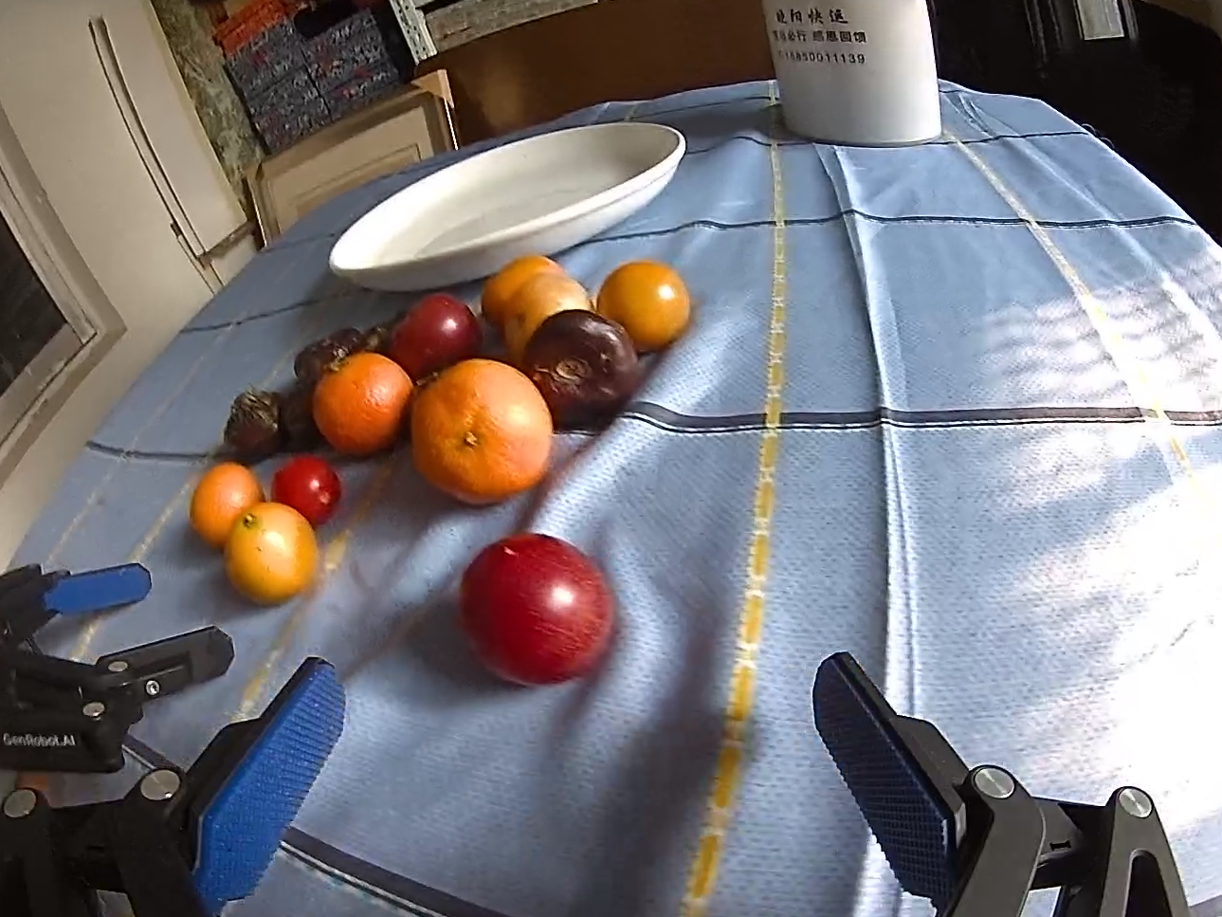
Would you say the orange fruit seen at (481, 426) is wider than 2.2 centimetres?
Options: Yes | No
Yes

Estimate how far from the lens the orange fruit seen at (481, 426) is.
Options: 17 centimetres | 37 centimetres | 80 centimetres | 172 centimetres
17 centimetres

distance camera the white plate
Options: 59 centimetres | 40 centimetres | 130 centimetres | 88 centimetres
40 centimetres

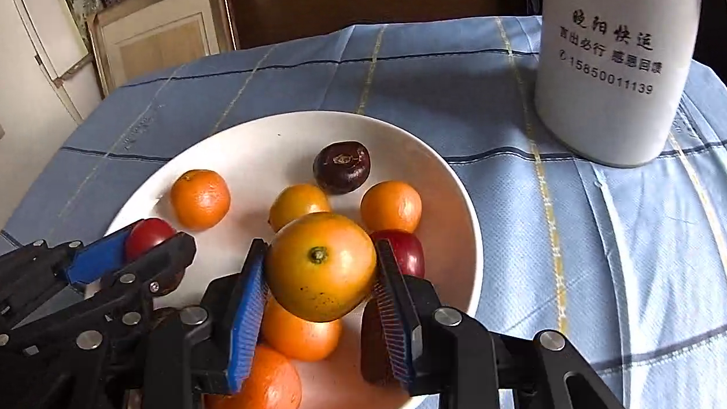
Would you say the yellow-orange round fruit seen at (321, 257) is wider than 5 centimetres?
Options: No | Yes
No

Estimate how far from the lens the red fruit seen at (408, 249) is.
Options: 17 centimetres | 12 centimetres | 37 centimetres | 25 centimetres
17 centimetres

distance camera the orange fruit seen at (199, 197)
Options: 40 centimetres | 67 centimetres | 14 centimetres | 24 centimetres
24 centimetres

